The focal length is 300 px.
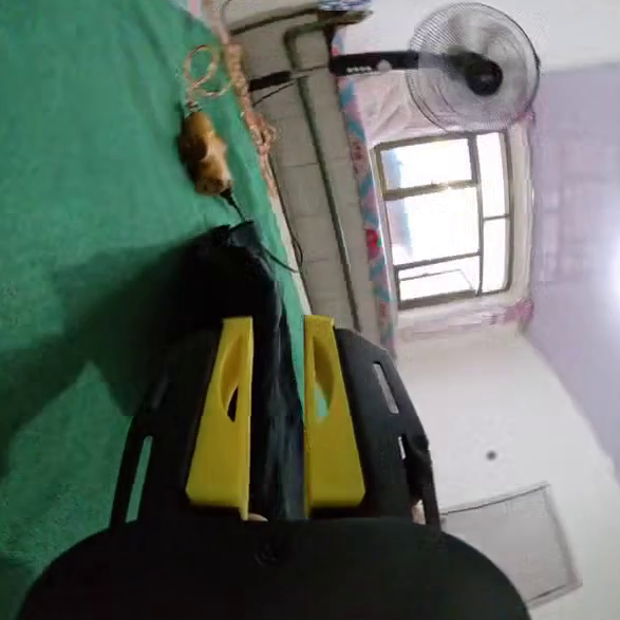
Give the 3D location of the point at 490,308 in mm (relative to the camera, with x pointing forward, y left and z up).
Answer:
(3662, -2451, 37)

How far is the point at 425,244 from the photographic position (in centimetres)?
365.6

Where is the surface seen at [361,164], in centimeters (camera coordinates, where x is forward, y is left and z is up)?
(123.1, -23.6, 64.2)

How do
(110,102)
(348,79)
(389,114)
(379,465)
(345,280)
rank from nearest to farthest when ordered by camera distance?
(379,465) → (110,102) → (348,79) → (345,280) → (389,114)

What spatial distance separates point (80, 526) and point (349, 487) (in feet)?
0.544

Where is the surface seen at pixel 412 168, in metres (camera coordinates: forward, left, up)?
(3.207, -1.221, 1.656)

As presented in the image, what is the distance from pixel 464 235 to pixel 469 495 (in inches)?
117.98

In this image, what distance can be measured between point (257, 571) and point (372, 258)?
4.778 feet

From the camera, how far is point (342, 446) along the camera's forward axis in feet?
0.239

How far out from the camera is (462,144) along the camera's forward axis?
3.004 metres

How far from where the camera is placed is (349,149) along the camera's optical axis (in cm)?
120.8

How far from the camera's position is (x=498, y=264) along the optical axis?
3663 millimetres

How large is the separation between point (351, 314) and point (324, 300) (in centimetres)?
16.2

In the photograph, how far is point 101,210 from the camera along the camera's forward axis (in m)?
0.177

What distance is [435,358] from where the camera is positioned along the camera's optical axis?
12.582 ft

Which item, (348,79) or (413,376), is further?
(413,376)

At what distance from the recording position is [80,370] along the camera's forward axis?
143mm

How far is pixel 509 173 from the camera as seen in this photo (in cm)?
307.3

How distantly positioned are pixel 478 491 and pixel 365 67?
10.652ft

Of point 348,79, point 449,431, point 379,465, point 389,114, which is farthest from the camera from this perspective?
point 449,431

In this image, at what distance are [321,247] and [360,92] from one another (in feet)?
4.424

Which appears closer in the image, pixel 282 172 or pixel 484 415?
pixel 282 172

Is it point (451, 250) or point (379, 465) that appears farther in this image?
point (451, 250)
